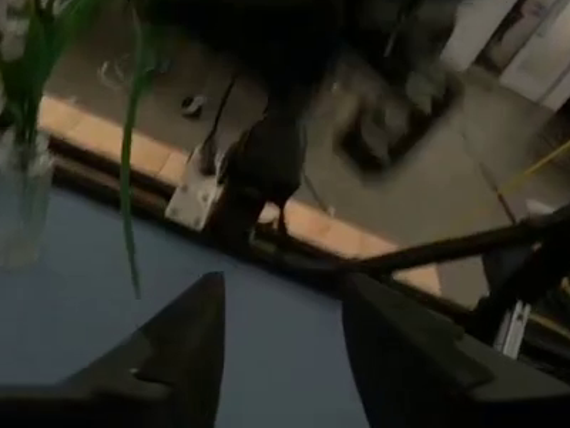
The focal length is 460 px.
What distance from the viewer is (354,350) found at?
0.319ft

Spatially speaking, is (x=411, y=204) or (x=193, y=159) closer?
(x=193, y=159)

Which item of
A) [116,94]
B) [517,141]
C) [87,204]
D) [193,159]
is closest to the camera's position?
[87,204]

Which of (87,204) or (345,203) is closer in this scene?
(87,204)

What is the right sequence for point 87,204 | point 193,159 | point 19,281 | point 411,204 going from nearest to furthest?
1. point 19,281
2. point 87,204
3. point 193,159
4. point 411,204

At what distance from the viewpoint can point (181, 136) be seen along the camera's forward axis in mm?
2403

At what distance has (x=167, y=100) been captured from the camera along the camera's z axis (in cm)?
264.6

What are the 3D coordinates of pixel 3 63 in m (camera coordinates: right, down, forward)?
(-0.185, -0.099, 0.288)

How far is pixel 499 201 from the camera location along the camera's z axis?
11.977 ft

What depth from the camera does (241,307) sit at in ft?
1.726

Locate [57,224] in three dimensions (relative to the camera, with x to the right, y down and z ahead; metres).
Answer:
(-0.254, 0.012, 0.495)

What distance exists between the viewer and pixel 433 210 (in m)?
3.027

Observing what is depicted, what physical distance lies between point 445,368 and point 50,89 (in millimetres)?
2580

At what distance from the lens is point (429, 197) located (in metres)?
3.155

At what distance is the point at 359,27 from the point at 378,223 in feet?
7.941

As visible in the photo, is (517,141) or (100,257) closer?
(100,257)

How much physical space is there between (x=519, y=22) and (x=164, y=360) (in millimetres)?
6002

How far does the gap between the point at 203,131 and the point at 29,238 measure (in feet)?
7.100

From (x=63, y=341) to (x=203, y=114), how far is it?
2409 mm

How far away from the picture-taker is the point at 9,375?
0.354 m

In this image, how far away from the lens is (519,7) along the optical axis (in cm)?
505.0

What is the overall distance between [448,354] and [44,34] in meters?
0.318

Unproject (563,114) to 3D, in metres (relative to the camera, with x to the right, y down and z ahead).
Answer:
(3.176, -1.135, 5.526)
